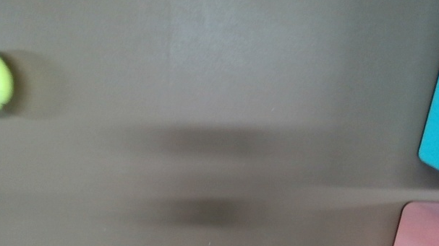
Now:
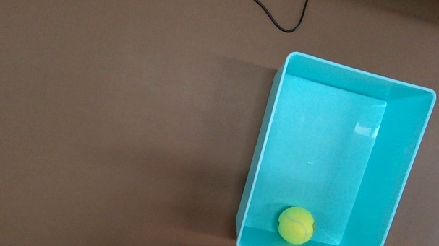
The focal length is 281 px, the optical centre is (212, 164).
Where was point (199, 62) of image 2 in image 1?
out of view
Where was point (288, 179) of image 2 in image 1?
out of view
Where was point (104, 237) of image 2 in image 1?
[195, 221]
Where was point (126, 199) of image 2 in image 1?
[222, 151]
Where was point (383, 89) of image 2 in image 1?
out of view
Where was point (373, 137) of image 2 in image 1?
out of view
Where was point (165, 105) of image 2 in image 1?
out of view
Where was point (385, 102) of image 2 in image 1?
out of view
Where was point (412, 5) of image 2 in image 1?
out of view
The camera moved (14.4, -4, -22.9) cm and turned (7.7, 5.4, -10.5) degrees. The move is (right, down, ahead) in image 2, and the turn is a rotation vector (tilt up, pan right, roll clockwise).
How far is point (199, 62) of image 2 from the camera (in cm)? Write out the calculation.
Match in image 1: out of view, so can't triangulate
Depth by eye ≈ 50.1 cm
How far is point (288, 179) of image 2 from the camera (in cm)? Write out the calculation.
Match in image 1: out of view, so can't triangulate
Depth by eye ≈ 53.9 cm
